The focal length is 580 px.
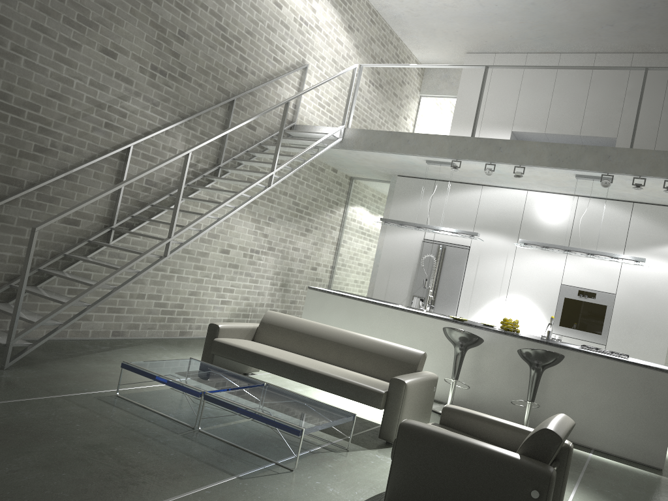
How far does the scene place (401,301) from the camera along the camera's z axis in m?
9.19

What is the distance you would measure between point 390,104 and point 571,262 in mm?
5137

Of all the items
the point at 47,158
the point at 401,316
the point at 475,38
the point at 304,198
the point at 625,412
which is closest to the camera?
the point at 47,158

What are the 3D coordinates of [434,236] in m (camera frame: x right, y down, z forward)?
(1.57, -0.22, 9.07)

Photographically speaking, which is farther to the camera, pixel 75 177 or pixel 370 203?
pixel 370 203

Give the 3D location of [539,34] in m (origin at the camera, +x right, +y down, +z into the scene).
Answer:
(3.59, -3.76, 10.08)

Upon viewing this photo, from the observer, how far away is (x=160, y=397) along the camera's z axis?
4.61 meters

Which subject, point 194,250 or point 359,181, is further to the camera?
point 359,181

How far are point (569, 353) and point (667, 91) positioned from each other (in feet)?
19.6

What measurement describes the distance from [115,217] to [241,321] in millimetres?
2887

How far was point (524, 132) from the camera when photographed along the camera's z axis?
1074cm

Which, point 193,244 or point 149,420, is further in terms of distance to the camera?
point 193,244

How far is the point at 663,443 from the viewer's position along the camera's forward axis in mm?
5697

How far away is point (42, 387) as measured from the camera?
4245mm

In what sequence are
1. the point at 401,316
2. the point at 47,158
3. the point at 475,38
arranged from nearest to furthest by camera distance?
the point at 47,158
the point at 401,316
the point at 475,38

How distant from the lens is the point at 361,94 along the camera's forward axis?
10480 millimetres

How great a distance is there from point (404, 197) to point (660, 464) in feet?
17.0

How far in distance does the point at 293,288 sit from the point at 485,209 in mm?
3323

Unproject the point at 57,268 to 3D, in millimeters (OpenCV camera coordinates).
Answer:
(-2753, 178, 5752)

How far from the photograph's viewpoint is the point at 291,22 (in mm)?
8346

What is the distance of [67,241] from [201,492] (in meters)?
3.67

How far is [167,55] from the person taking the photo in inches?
256

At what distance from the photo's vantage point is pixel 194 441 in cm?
377
